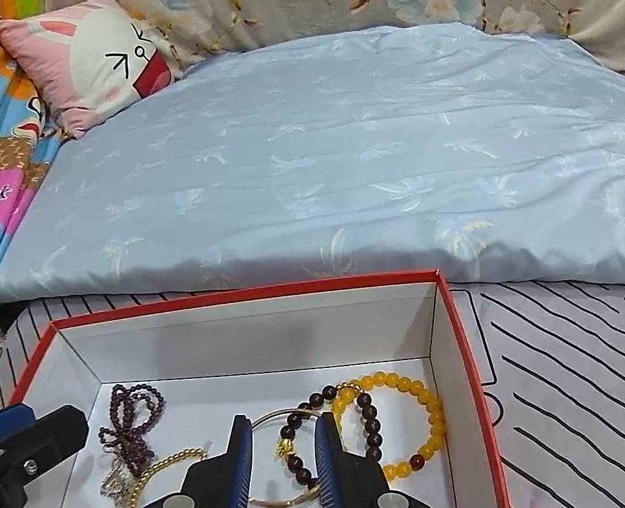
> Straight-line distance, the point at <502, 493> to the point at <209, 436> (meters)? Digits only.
0.159
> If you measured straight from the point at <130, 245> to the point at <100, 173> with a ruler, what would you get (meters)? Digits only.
0.227
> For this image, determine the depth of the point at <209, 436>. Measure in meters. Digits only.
0.201
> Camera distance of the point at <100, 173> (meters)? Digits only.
0.470
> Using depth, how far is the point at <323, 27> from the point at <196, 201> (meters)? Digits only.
0.753
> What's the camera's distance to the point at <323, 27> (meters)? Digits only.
0.876
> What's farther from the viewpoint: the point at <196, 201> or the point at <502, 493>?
point at <196, 201>
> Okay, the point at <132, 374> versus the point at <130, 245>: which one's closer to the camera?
point at <132, 374>
